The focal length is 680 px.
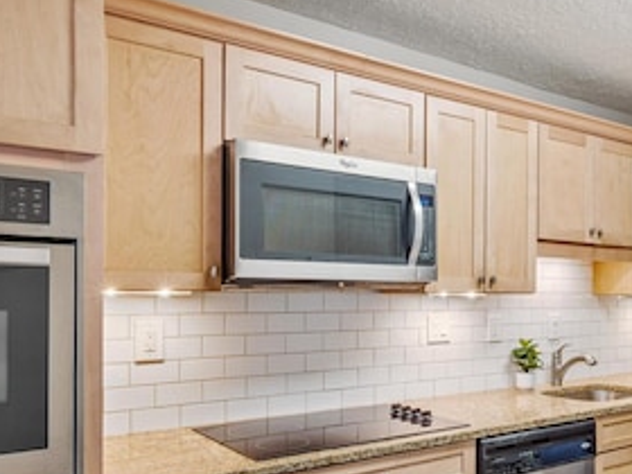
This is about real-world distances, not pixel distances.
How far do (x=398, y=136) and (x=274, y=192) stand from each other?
2.07 ft

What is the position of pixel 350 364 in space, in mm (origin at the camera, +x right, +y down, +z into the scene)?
(160, 541, 2857)

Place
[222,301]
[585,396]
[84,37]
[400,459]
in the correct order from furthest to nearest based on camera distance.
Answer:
[585,396] > [222,301] > [400,459] > [84,37]

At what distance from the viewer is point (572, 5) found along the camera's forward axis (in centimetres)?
250

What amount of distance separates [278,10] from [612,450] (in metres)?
2.29

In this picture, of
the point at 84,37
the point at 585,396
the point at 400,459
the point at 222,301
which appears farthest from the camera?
the point at 585,396

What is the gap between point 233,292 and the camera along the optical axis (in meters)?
2.60

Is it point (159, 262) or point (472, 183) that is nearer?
point (159, 262)

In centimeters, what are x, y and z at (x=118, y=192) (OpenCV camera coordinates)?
(-56, -12, 221)

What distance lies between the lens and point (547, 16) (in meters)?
2.62

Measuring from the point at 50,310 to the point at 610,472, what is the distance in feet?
7.45

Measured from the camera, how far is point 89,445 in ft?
5.87

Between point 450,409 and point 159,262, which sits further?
point 450,409

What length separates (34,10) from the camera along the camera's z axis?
1.82 m

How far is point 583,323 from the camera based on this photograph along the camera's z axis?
359 centimetres

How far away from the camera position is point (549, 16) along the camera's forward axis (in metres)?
2.62

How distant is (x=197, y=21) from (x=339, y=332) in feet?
4.20

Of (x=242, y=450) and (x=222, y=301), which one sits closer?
(x=242, y=450)

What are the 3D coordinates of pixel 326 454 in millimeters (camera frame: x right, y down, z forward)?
(40, 664, 2057)

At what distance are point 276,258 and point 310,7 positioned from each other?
3.53 feet

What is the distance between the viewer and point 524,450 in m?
2.44

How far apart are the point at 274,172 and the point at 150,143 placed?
374mm

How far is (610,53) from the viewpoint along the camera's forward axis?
2.95 m
